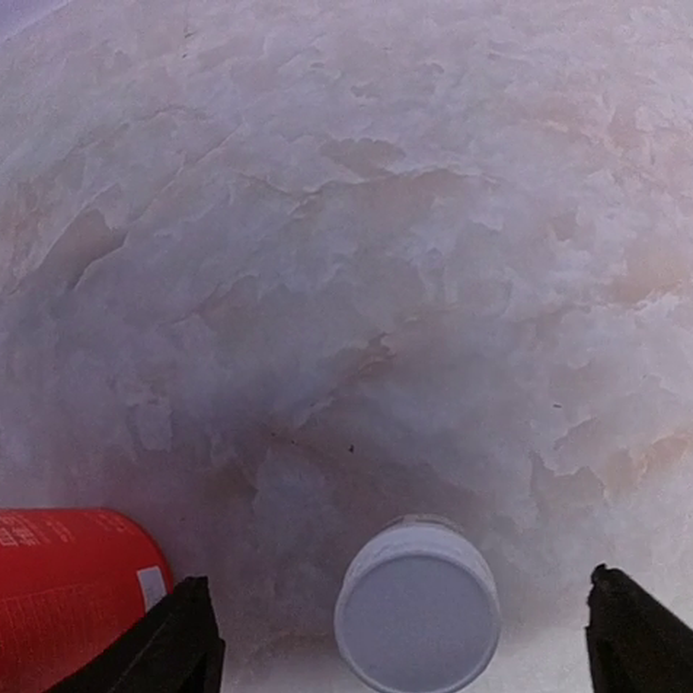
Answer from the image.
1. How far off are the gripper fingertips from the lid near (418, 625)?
18 mm
